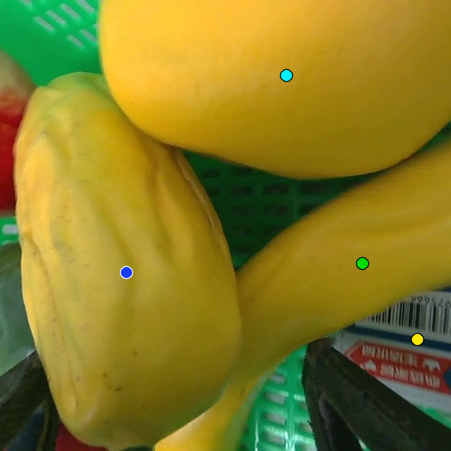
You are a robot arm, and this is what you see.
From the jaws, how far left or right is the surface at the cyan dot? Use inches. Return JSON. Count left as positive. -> {"left_in": -0.7}
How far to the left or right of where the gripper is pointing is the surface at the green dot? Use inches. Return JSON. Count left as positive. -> {"left_in": -1.5}
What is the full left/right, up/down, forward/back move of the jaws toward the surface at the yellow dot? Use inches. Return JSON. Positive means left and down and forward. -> {"left_in": -2.4, "down_in": -0.1, "forward_in": 0.2}
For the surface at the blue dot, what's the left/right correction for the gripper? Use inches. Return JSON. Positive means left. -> {"left_in": 0.5}
